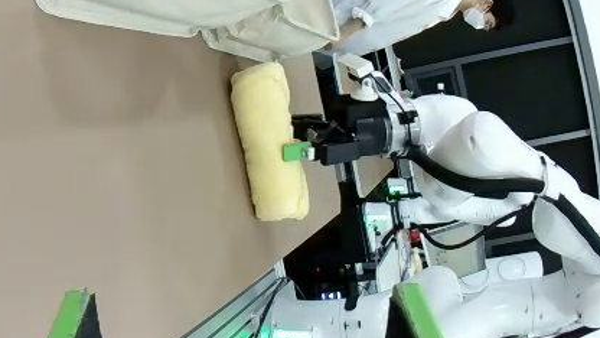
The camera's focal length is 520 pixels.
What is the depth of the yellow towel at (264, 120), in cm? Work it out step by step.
Real size: about 20.5 cm
Endpoints: (254, 67), (283, 219)
Size in pixels = sqrt((283 - 254)^2 + (219 - 67)^2) = 155 px
Depth = focal length * real size / size in pixels = 520 * 20.5 / 155 = 68.8 cm
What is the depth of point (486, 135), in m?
0.636
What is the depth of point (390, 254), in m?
2.289
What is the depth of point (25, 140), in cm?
36.1
